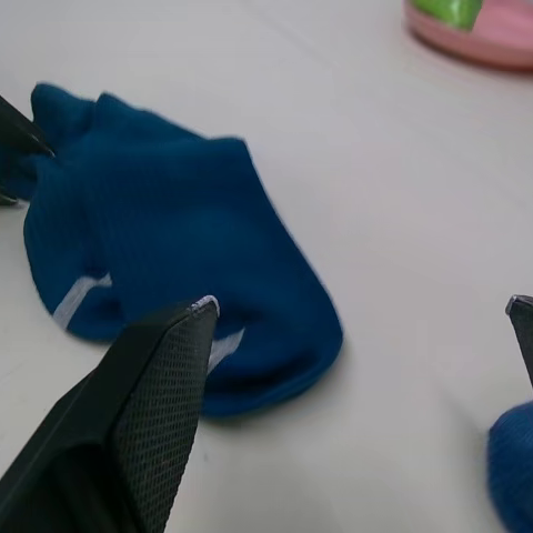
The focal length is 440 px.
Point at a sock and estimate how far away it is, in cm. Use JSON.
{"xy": [150, 217], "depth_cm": 18.2}
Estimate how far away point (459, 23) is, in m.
0.431
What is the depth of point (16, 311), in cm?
16.9
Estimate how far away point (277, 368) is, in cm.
15.7
